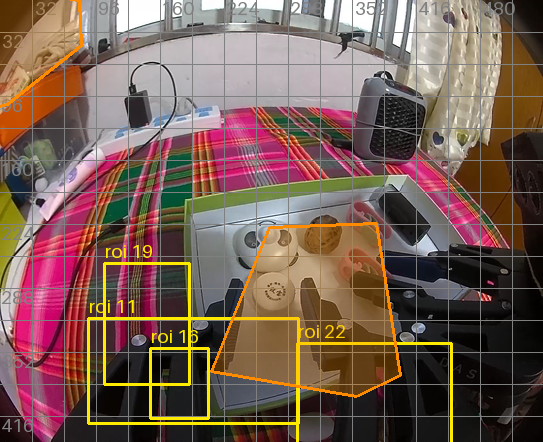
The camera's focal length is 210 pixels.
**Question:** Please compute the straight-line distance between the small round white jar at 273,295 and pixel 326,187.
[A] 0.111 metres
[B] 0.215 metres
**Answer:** A

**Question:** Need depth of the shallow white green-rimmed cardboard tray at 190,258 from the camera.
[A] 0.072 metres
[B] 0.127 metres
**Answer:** B

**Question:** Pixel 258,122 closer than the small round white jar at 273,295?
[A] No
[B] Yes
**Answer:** A

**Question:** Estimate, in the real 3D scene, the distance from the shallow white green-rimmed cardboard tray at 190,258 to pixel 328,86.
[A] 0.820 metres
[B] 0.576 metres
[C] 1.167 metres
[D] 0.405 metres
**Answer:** B

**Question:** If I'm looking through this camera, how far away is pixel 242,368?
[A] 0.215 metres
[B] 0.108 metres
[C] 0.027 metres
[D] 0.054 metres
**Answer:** B

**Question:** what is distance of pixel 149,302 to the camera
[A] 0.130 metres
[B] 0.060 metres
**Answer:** A

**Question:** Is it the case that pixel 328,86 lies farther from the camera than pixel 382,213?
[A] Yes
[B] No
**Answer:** A

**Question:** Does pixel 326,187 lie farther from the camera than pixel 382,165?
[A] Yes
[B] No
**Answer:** B

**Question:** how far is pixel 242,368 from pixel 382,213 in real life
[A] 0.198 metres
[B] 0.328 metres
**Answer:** A

